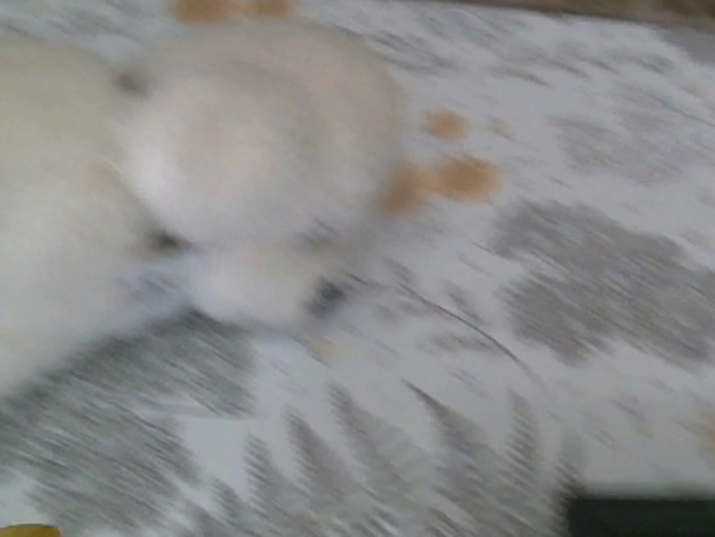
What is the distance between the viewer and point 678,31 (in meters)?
0.432

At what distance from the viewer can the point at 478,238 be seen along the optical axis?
340 mm

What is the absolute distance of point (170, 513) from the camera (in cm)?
26.8

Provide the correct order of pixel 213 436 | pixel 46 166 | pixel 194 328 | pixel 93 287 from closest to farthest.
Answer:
pixel 46 166 < pixel 93 287 < pixel 213 436 < pixel 194 328

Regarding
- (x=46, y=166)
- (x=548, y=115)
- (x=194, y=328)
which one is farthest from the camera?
(x=548, y=115)

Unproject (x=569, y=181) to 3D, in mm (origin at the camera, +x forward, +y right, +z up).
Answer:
(360, 106, 43)

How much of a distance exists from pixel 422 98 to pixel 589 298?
0.486ft

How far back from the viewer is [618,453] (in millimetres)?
275

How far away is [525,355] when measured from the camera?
0.992 ft

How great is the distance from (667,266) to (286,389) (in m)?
0.180

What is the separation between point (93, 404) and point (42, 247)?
0.272ft

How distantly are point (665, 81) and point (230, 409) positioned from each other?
0.298 metres

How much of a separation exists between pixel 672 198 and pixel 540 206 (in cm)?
6.7

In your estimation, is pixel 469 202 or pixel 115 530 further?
pixel 469 202

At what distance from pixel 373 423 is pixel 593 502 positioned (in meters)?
0.115

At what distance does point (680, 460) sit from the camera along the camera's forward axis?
27.2 cm

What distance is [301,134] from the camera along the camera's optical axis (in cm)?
24.7

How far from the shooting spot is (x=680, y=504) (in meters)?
0.185

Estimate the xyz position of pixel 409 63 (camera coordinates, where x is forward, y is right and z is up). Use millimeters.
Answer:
(417, 30, 116)

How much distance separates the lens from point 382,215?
0.350 meters

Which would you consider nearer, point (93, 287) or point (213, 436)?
point (93, 287)

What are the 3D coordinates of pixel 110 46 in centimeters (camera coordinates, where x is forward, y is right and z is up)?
(43.0, -13.9, 12.6)

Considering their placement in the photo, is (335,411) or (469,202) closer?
(335,411)
